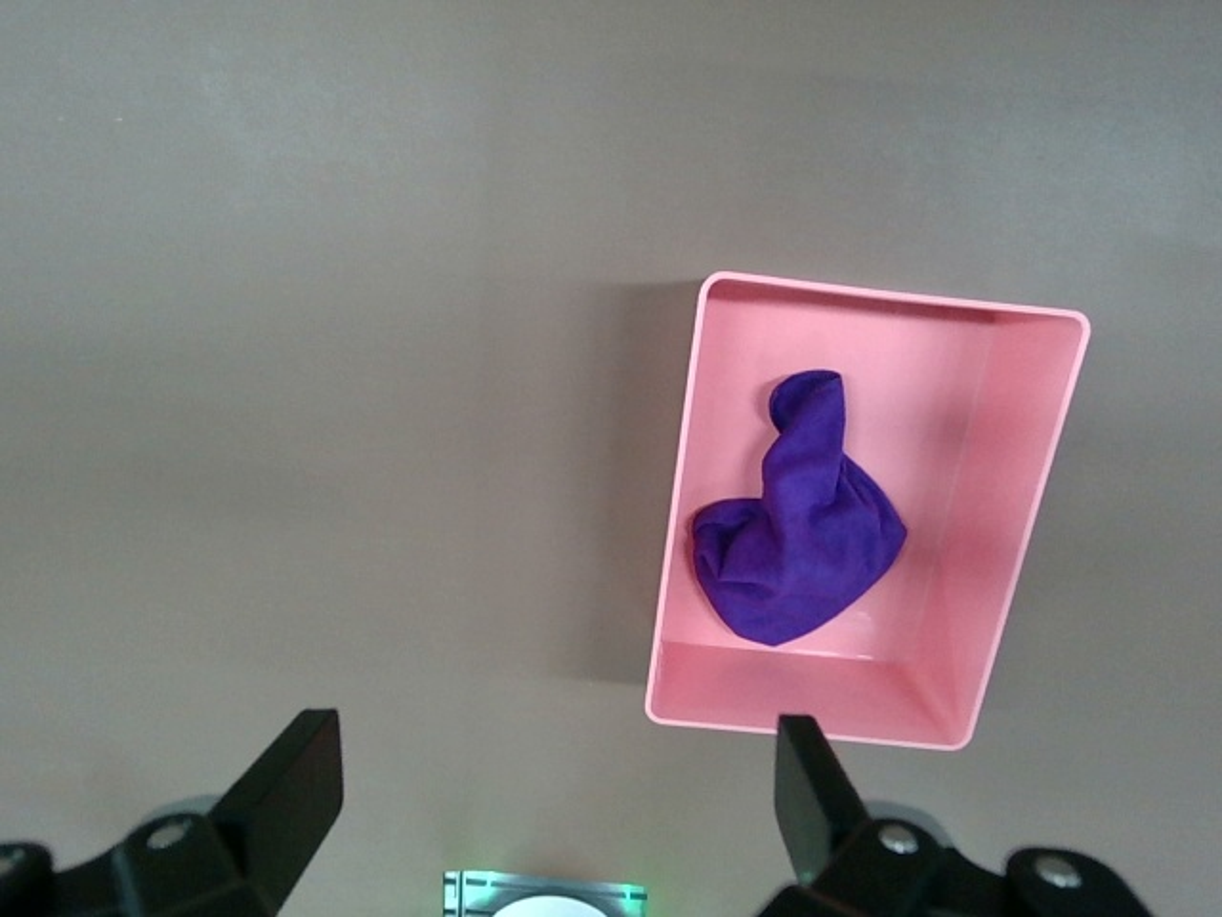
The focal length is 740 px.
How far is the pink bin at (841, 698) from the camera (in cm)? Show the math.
Actual size ≈ 33.3 cm
Opposite edges: (837, 739), (895, 295)
Size in the image = √((895 - 837)² + (739 - 295)²) = 448 px
Distance = focal length × actual size / size in the image = 740 × 33.3 / 448 = 55.0 cm
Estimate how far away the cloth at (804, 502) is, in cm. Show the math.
Actual size ≈ 15.2 cm
Opposite edges: (691, 552), (868, 475)
Size in the image = √((868 - 691)² + (552 - 475)²) = 193 px
Distance = focal length × actual size / size in the image = 740 × 15.2 / 193 = 58.3 cm
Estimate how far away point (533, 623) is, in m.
0.632
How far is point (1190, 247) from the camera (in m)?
0.531
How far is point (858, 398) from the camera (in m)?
0.570
